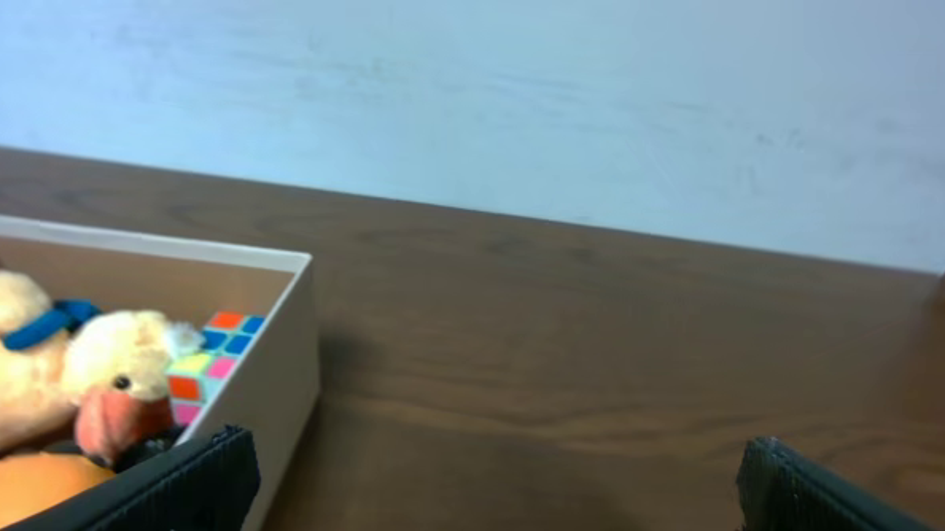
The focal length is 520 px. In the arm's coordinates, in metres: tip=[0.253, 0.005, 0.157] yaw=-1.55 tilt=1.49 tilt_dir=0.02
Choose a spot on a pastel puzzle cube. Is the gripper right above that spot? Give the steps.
Pastel puzzle cube: pixel (199, 372)
Where the gripper would land: below the image
Offset right in the image ≈ -0.140 m
Offset up in the image ≈ 0.134 m
Image right, in the arm's axes = (cos(yaw), sin(yaw)) = (cos(-1.55), sin(-1.55)) = (0.021, -1.000)
Image up, in the arm's axes = (-sin(yaw), cos(yaw)) = (1.000, 0.021)
Move = offset right · image right + offset up · image up = -0.140 · (0.021, -1.000) + 0.134 · (1.000, 0.021) = (0.131, 0.143) m
Target = tip + move = (0.253, 0.005) + (0.131, 0.143) = (0.384, 0.148) m
Distance to move = √(0.131² + 0.143²) = 0.194 m
Lined up (within 0.02 m)? 0.194 ≥ 0.02, so no
